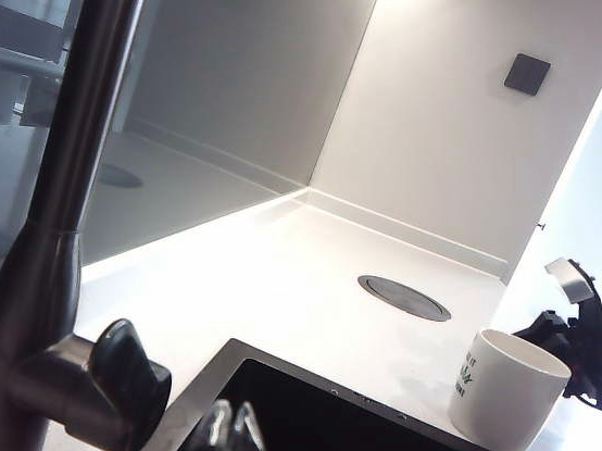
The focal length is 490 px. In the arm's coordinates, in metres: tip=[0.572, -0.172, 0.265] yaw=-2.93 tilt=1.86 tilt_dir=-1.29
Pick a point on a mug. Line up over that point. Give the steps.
Mug: pixel (505, 392)
Going straight down, the gripper lands: below the picture
Gap right in the picture ~ 0.248 m
Gap up in the picture ~ 0.327 m
Picture right, in the arm's axes = (cos(yaw), sin(yaw)) = (cos(-2.93), sin(-2.93)) = (-0.978, -0.210)
Picture up, in the arm's axes = (-sin(yaw), cos(yaw)) = (0.210, -0.978)
Move = gap right * picture right + gap up * picture up = 0.248 * (-0.978, -0.210) + 0.327 * (0.210, -0.978) = (-0.174, -0.372) m
New position = tip + move = (0.572, -0.172) + (-0.174, -0.372) = (0.398, -0.544) m
Distance to move = sqrt((-0.174)**2 + (-0.372)**2) = 0.411 m
Lined up before the move (within 0.02 m)? 0.411 >= 0.02, so no
